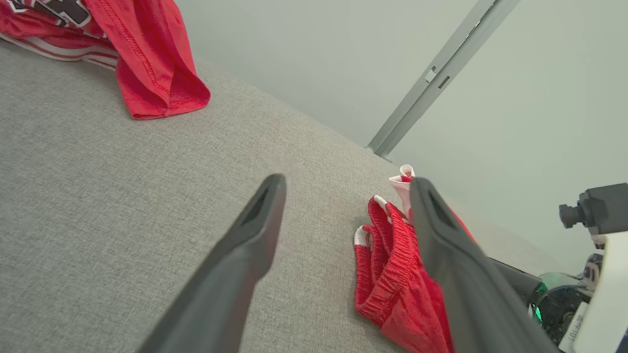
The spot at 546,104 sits sixty-seven centimetres from the camera.
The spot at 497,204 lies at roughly eighty-four centimetres from the camera.
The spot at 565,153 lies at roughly seventy-three centimetres from the camera.
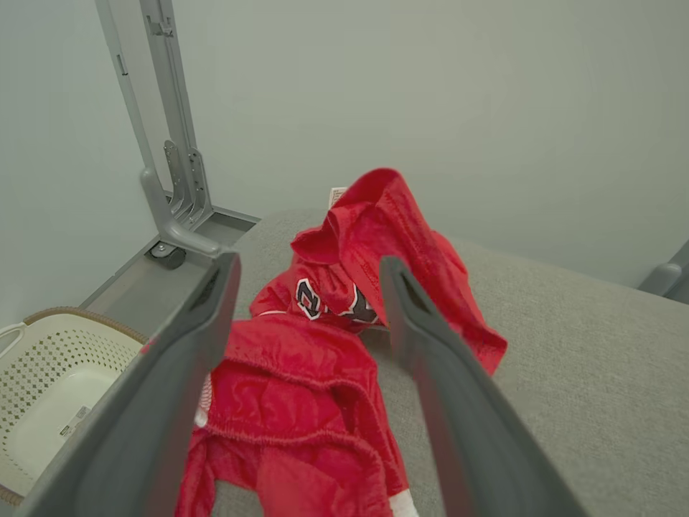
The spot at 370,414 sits twenty centimetres from the camera.
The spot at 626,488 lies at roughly twenty-three centimetres from the camera.
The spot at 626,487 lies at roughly twenty-three centimetres from the camera.
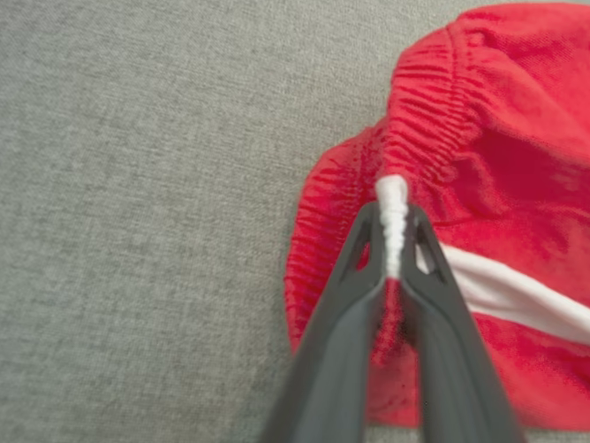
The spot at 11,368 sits ten centimetres from the camera.
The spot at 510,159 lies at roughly thirteen centimetres from the camera.
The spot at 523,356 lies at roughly twelve centimetres from the camera.
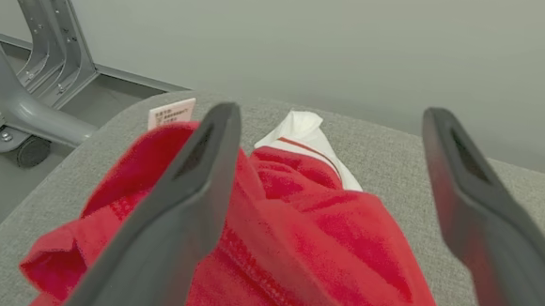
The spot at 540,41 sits thirty-nine centimetres from the camera.
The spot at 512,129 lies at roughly forty-nine centimetres from the camera.
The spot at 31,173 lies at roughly seventy-seven centimetres from the camera.
